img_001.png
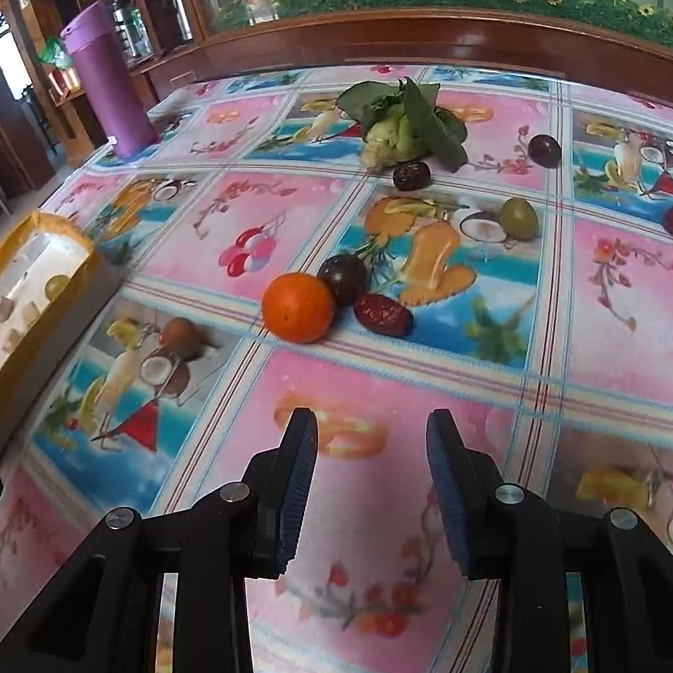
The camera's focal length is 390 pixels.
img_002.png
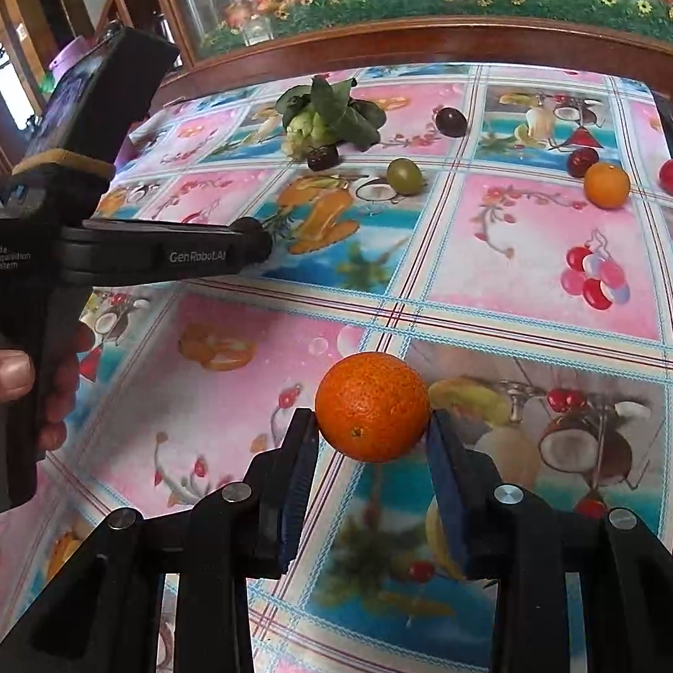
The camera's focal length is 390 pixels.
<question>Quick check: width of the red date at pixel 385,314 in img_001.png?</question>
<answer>1.9 centimeters.</answer>
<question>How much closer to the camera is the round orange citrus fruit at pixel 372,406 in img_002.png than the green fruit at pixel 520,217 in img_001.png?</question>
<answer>10.8 centimeters.</answer>
